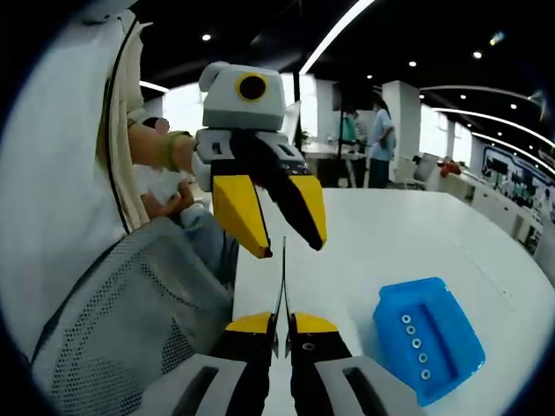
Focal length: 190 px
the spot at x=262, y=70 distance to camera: 13.3 centimetres
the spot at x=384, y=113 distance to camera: 155.9 centimetres
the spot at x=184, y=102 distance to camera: 347.7 centimetres
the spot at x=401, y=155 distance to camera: 315.0 centimetres
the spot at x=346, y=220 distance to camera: 47.5 centimetres
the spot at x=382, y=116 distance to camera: 157.9 centimetres
